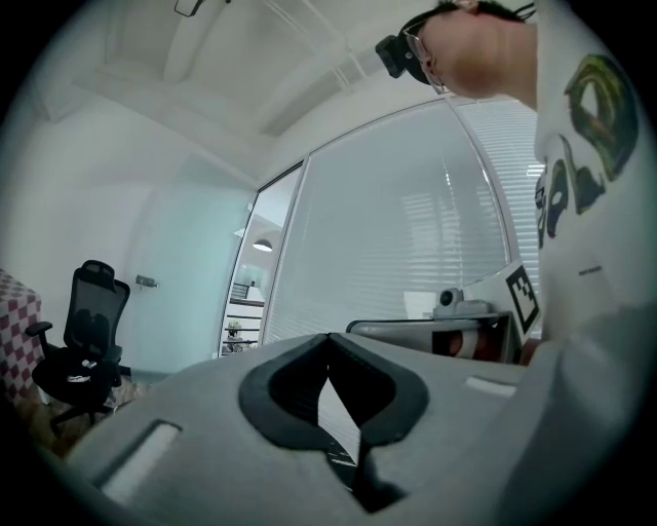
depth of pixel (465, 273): 0.40 meters.
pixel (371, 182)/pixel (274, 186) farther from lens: Pixel (274, 186).
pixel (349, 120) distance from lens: 1.03 meters.
